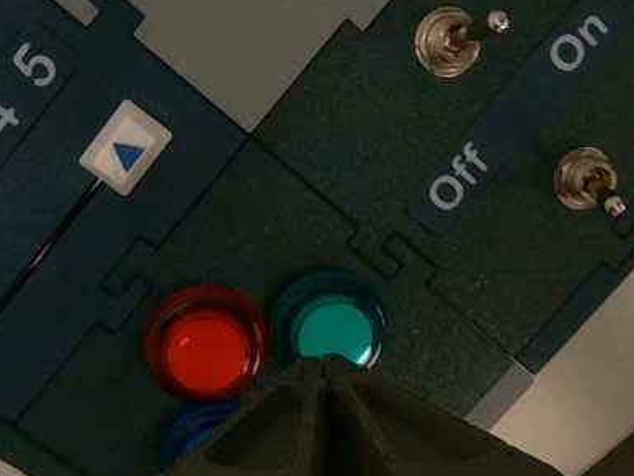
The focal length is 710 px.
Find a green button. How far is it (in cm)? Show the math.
Position in the image: (332, 331)
Edges: (296, 323), (375, 334)
Apparent size = √((375 − 296)² + (334 − 323)²) = 80 px
True size ≈ 2.1 cm
Distance from the camera = focal length × true size ÷ apparent size = 710 × 2.1 ÷ 80 = 18.6 cm
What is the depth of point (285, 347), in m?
0.19
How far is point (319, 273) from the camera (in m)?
0.19
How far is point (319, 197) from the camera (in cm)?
18.3
